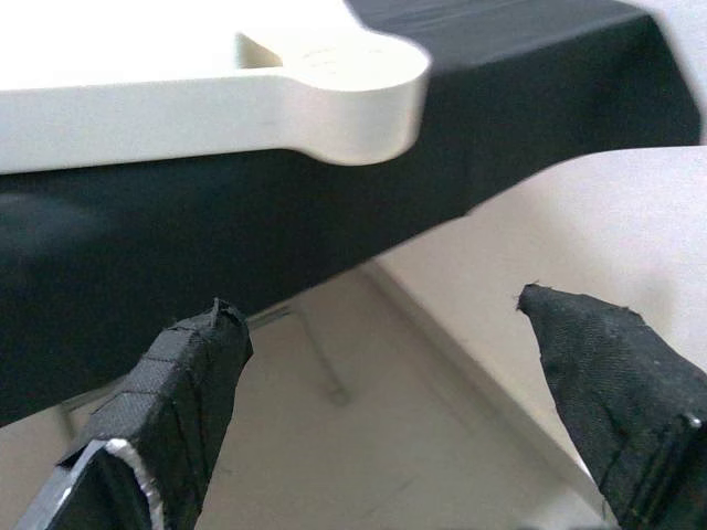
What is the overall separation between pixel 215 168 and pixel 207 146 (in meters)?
0.013

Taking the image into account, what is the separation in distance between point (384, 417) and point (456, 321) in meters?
0.235

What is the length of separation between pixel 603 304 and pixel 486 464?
840 millimetres

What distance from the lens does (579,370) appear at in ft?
0.265

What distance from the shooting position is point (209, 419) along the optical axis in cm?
8.1

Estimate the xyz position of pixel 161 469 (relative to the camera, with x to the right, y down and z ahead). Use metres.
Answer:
(-0.029, 0.030, 0.065)

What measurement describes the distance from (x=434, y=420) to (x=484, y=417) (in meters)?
0.097

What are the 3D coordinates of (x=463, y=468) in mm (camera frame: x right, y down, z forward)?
(195, 372, 813)

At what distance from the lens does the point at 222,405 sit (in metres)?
0.087

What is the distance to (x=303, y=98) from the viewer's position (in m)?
0.189

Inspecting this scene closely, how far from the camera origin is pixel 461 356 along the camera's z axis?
0.911 meters

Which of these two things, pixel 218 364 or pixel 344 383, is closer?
pixel 218 364

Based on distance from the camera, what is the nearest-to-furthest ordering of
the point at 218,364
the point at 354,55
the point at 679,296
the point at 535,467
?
1. the point at 218,364
2. the point at 354,55
3. the point at 679,296
4. the point at 535,467

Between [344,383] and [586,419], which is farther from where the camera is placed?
[344,383]

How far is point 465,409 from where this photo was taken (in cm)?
87.2

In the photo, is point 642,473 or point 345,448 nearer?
point 642,473

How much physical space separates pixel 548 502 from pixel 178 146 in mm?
865

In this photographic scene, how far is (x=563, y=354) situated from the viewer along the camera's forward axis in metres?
0.086

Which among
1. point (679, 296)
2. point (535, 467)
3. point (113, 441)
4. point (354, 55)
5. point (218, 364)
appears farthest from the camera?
point (535, 467)

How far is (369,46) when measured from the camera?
8.49 inches

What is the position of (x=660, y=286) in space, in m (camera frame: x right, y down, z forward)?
(0.348, 0.025, 0.509)

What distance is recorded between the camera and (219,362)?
86 mm
